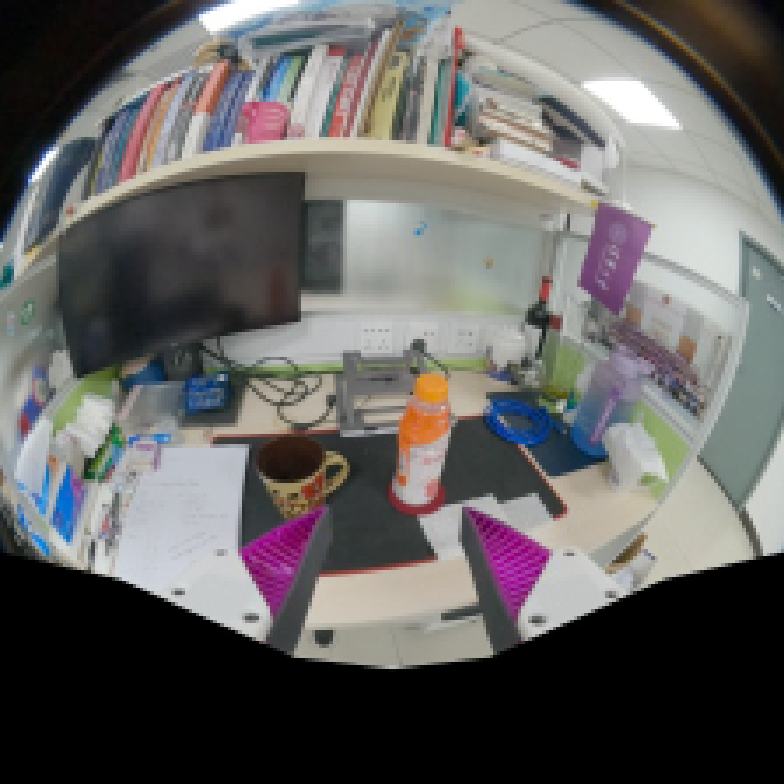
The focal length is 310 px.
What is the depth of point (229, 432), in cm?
52.4
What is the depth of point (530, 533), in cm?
37.9
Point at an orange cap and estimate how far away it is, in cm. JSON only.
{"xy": [428, 386], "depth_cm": 33.1}
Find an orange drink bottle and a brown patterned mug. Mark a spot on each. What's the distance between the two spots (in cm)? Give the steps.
Orange drink bottle: pixel (425, 425), depth ~ 33.9 cm
Brown patterned mug: pixel (292, 470), depth ~ 40.5 cm
Difference across the image ~ 19.3 cm
Depth difference = 40.5 - 33.9 = 6.6 cm
Distance = sqrt(difference across the image**2 + depth difference**2) = sqrt(19.3**2 + 6.6**2) = 20.4 cm
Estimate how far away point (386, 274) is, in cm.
67.3
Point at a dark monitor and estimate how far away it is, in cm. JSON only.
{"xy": [180, 264], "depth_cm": 41.8}
